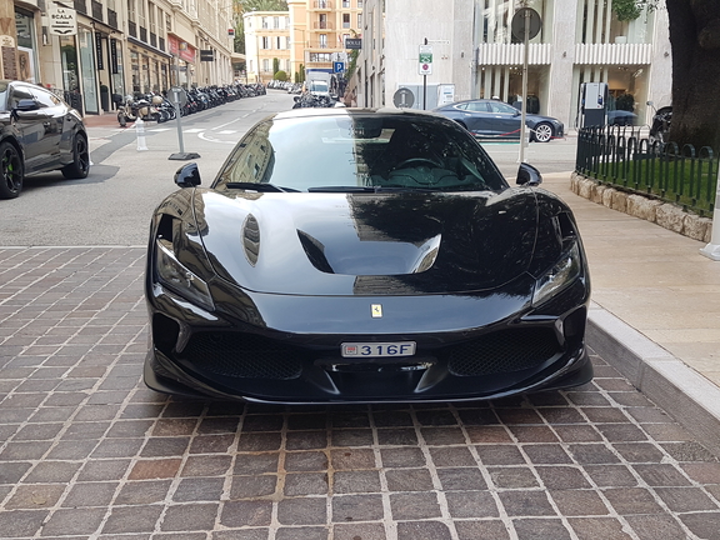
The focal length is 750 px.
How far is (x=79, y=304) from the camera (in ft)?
16.9

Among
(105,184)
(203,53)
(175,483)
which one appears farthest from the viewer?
(203,53)

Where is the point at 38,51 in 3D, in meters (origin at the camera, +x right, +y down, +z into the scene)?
(-12.26, -8.31, 28.53)

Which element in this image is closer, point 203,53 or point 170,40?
point 203,53

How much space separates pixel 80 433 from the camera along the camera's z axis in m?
3.19

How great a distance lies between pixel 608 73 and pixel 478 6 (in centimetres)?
640

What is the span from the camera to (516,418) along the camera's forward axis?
11.0 ft

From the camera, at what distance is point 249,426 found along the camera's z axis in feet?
10.7

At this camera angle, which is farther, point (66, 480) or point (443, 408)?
point (443, 408)

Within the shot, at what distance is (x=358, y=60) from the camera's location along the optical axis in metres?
60.3

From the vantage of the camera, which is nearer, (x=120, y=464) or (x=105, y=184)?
(x=120, y=464)

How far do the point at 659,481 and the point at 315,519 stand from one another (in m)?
1.30

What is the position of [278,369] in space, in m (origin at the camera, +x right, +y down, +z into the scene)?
(-0.32, 0.39, 2.97)

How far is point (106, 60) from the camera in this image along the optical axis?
36563mm

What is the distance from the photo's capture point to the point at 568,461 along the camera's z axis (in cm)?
295

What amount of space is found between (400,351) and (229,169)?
2056 mm

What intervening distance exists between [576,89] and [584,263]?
3156 cm

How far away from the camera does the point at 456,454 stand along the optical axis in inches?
118

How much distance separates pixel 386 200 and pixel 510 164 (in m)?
12.2

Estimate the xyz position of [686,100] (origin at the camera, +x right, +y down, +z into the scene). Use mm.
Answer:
(3845, -1992, 8813)

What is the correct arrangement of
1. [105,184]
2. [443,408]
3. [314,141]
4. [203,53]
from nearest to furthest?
1. [443,408]
2. [314,141]
3. [105,184]
4. [203,53]

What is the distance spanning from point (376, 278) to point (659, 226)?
17.9ft

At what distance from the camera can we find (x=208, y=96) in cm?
4506
